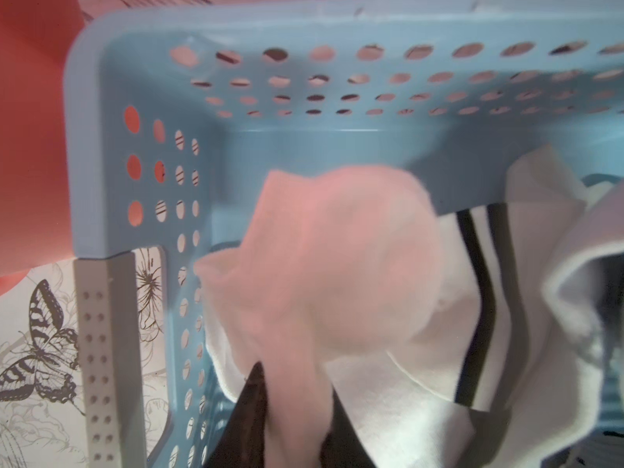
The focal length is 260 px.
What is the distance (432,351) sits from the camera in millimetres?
121

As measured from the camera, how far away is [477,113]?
135 mm

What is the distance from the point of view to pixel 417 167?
6.07 inches

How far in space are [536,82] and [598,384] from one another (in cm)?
9.6

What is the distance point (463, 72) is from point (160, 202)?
125 millimetres

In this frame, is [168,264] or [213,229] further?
[213,229]

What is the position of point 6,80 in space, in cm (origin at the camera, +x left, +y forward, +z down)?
(8.9, 6.8, -4.2)

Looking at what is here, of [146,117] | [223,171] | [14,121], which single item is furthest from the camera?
[223,171]

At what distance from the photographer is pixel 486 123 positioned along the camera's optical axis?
14.8 centimetres

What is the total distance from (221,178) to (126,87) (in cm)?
6.9

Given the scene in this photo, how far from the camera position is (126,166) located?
85 millimetres

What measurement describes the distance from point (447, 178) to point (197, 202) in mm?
141

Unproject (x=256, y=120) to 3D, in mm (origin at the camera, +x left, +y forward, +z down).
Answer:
(30, 135, -56)

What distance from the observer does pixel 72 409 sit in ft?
0.538

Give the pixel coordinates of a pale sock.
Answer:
(333, 263)

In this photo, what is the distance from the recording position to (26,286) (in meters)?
0.152

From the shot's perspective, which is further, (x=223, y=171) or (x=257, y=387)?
(x=223, y=171)

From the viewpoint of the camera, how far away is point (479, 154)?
0.509 feet
